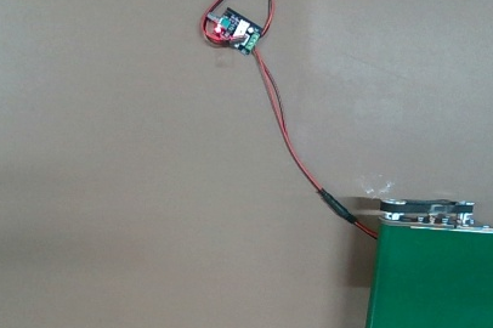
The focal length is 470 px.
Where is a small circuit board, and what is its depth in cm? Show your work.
Position in the image: (234, 28)
Endpoints: (212, 15), (255, 43)
Apparent size = √((255 - 212)² + (43 - 15)²) = 51 px
Actual size ≈ 5.9 cm
Depth = focal length × actual size / apparent size = 470 × 5.9 / 51 = 54.4 cm
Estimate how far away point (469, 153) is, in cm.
58.3
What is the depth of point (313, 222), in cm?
59.2
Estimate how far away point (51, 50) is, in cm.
55.0
